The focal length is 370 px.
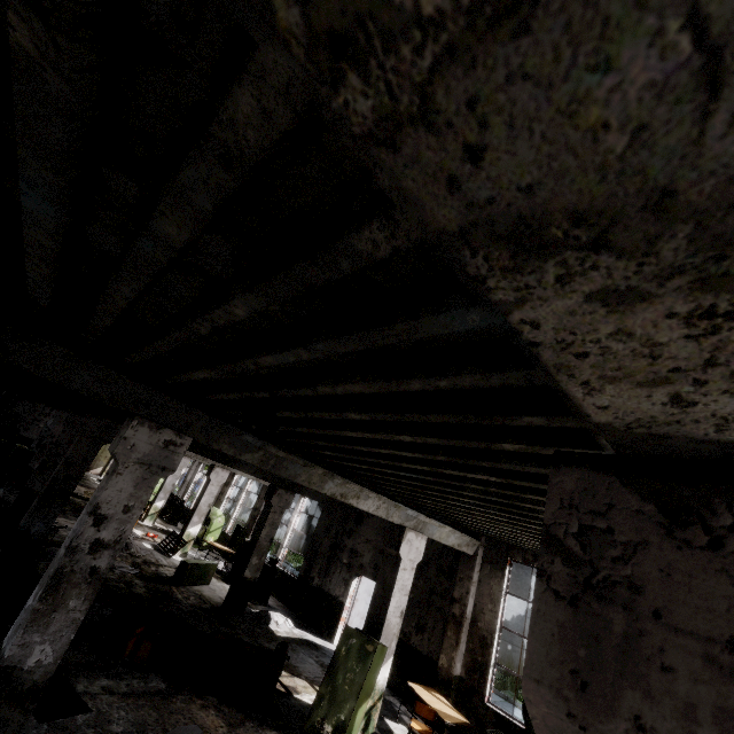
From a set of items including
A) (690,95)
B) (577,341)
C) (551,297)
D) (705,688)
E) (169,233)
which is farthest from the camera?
(169,233)

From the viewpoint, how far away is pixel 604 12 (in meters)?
0.25

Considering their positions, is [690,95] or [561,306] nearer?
[690,95]

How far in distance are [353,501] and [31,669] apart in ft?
16.1

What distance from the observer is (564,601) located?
31.3 inches

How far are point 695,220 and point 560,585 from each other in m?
0.79

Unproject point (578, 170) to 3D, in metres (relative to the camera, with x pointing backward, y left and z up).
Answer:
(-0.34, -0.20, 0.18)

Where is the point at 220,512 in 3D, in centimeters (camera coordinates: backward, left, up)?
(-1989, 793, -786)

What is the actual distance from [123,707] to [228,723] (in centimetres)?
172

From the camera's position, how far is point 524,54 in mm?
279

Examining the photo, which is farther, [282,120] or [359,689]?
[359,689]

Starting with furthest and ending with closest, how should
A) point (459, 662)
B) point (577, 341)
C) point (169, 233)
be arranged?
1. point (459, 662)
2. point (169, 233)
3. point (577, 341)

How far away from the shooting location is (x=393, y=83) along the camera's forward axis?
1.07 feet

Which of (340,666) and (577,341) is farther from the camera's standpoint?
(340,666)

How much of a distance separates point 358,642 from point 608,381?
8481mm

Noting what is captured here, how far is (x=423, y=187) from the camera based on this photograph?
0.41 meters

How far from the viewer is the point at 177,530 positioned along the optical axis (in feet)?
70.9

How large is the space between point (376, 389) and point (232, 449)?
4.14 metres

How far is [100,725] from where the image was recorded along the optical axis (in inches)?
204

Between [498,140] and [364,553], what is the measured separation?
1442 cm

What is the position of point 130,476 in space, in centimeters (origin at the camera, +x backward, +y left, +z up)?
(-491, 317, -147)

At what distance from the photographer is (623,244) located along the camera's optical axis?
1.28ft

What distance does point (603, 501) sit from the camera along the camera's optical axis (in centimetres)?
84
